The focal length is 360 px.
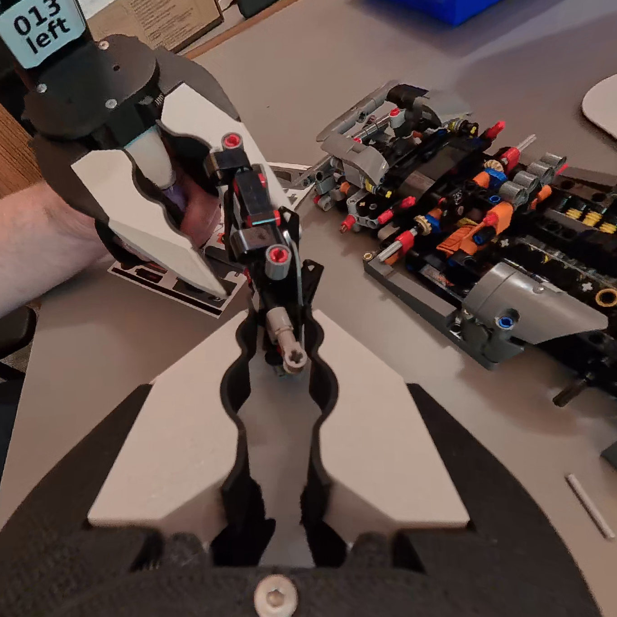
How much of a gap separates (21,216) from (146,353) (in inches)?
5.84

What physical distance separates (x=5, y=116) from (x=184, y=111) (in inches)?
24.58

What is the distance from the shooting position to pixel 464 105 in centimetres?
23.6

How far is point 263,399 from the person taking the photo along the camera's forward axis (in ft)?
0.70

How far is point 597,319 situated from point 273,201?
13.4 cm

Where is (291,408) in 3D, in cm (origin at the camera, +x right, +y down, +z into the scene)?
(-1.1, 6.0, 20.6)

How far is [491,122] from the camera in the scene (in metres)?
0.30

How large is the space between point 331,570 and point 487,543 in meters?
0.03

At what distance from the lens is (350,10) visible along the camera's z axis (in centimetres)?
47.9

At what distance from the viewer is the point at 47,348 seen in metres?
0.30

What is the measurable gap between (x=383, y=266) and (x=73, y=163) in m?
0.18

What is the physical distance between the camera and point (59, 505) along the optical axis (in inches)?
2.26

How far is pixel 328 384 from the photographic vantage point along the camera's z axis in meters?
0.10

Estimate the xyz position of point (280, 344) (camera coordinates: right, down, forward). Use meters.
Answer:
(-0.011, 0.014, 0.124)

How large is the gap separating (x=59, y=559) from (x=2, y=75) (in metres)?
1.00

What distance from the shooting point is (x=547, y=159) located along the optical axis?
7.22 inches

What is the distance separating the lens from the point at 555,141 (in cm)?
26.8

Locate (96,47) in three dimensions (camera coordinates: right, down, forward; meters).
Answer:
(-0.115, -0.136, 0.201)
